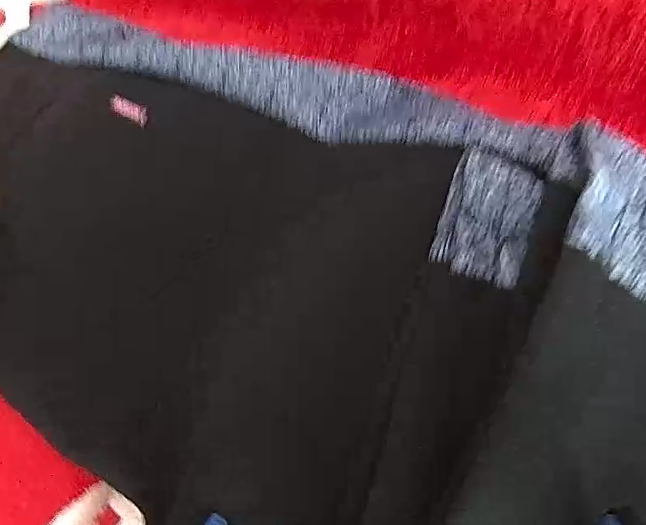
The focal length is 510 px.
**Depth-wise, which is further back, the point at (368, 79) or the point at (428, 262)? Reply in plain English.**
My answer is the point at (368, 79).

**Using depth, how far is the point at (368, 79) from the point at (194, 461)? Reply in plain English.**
Close to 0.165 m.

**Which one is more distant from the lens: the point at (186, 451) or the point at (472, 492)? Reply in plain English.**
The farther one is the point at (186, 451).

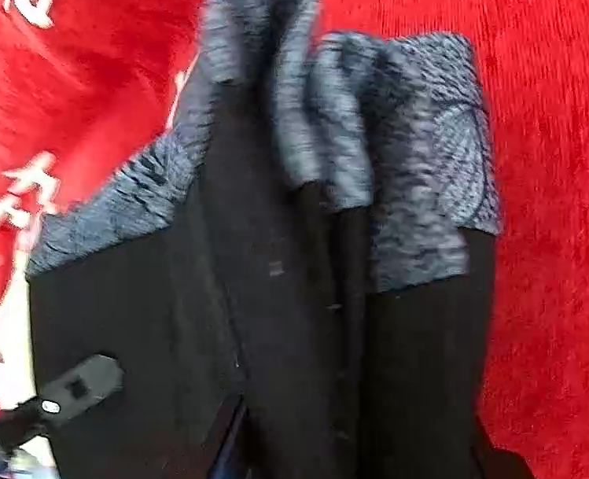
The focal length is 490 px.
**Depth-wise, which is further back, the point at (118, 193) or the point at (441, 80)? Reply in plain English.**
My answer is the point at (118, 193).

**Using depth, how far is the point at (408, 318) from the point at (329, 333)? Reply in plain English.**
Close to 0.016 m.

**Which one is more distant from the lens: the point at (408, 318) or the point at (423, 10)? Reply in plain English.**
The farther one is the point at (423, 10).

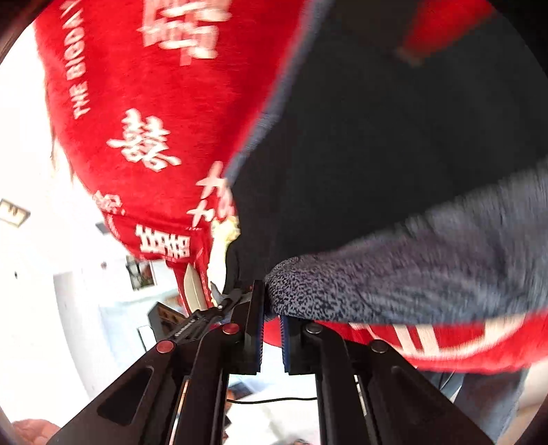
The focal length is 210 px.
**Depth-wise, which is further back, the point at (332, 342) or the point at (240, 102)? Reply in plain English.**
My answer is the point at (240, 102).

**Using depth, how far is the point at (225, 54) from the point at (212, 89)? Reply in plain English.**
Close to 0.076 m.

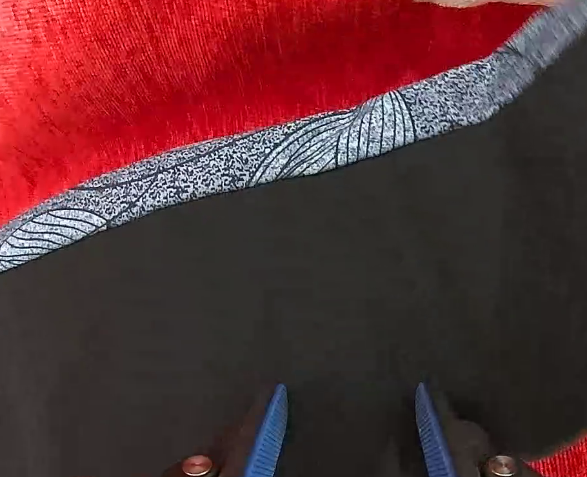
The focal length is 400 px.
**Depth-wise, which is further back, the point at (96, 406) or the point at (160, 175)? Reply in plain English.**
My answer is the point at (160, 175).

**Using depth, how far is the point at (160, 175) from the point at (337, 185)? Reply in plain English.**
Close to 0.073 m.

